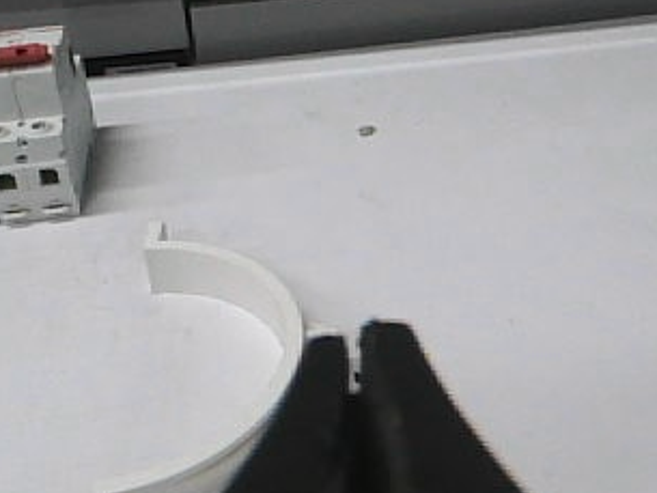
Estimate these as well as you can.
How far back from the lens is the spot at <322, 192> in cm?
Maybe 46.3 cm.
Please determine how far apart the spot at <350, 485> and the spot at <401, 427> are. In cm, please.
About 0.6 cm, straight-line.
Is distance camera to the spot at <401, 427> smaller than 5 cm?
No.
